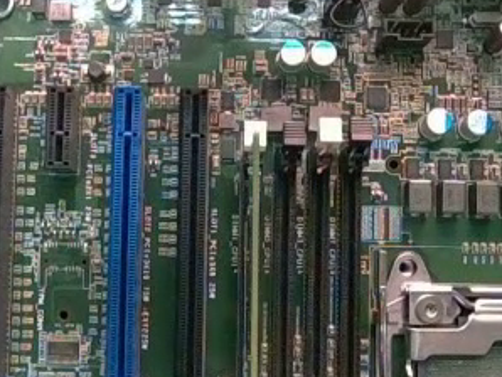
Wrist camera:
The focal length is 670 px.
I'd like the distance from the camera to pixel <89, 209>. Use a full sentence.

In this image, the depth of pixel <89, 209> is roughly 20.7 centimetres.

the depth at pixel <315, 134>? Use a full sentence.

In this image, the depth of pixel <315, 134> is roughly 20.9 centimetres.

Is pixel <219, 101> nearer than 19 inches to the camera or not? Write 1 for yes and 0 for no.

1

